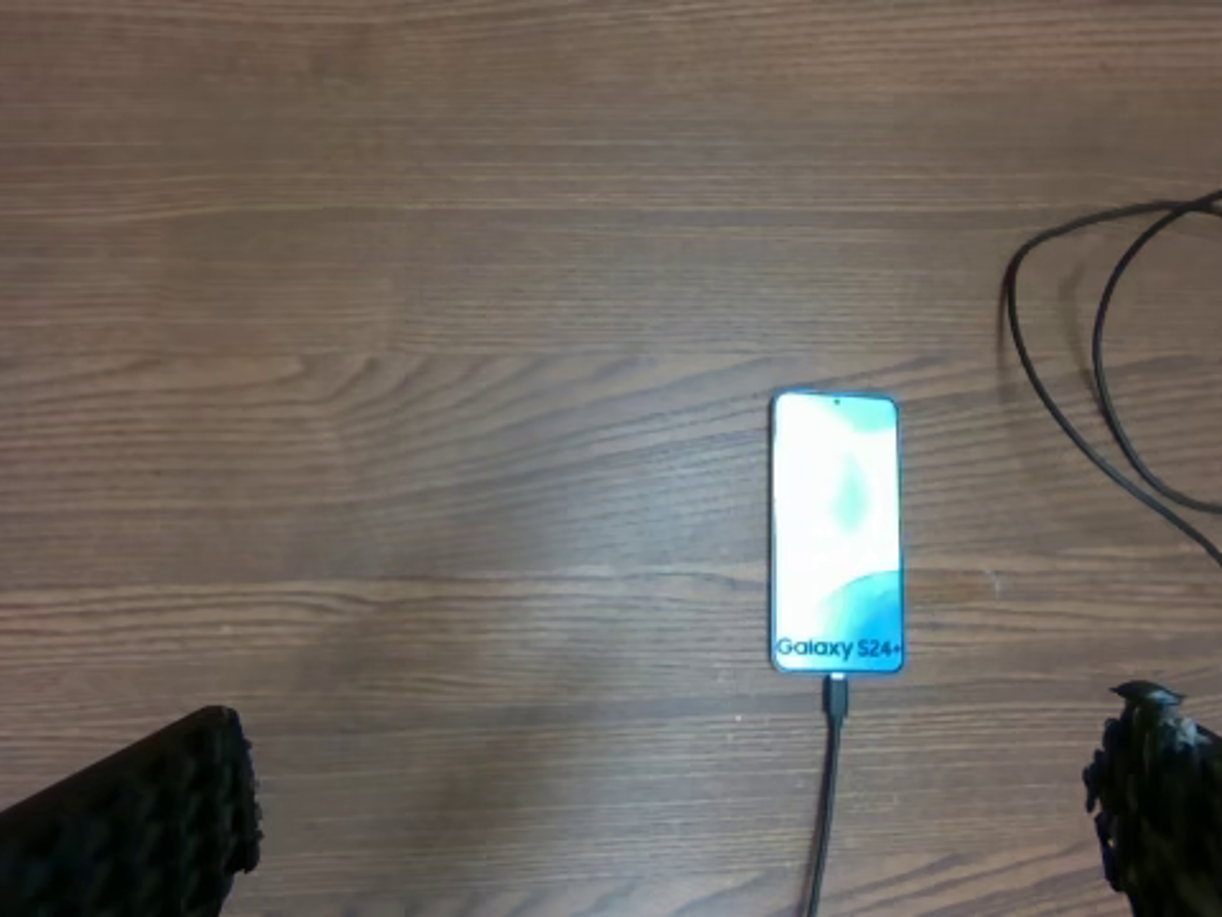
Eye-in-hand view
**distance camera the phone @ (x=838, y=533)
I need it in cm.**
46.4 centimetres.

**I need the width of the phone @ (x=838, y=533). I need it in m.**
The phone @ (x=838, y=533): about 0.073 metres.

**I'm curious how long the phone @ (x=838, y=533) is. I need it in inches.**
6.1 inches end to end.

